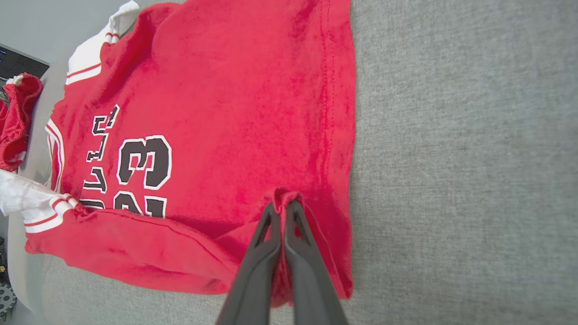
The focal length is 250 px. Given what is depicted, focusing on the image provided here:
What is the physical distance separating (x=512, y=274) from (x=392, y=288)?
0.149 feet

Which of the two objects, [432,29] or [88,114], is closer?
[432,29]

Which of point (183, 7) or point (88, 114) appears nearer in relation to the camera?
point (183, 7)

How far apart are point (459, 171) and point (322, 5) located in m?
0.116

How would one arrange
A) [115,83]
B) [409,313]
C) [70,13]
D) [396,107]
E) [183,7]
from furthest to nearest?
[70,13] > [115,83] > [183,7] > [396,107] > [409,313]

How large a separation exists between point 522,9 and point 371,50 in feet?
0.211

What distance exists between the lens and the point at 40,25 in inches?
26.89

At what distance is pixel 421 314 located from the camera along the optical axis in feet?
0.332

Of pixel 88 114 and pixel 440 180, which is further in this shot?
pixel 88 114

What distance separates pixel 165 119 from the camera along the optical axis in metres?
0.199

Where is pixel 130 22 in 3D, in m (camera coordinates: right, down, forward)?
(-0.159, -0.141, 0.251)

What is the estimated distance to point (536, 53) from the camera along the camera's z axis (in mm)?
105

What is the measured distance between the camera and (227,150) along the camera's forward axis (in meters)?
0.162

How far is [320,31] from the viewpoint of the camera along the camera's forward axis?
0.481 feet

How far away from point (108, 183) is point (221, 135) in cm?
13.9

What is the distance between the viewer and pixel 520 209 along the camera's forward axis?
0.095m

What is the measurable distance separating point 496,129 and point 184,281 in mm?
192

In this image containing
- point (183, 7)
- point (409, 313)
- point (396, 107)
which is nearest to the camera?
point (409, 313)

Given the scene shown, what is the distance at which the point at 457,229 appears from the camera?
0.102 meters

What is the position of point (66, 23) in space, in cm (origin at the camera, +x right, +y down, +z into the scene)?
(-63.0, -39.7, 68.5)

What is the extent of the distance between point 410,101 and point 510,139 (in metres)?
0.043

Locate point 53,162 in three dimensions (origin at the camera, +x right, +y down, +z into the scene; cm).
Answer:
(-29.7, -0.2, 29.3)

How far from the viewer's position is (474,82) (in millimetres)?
112
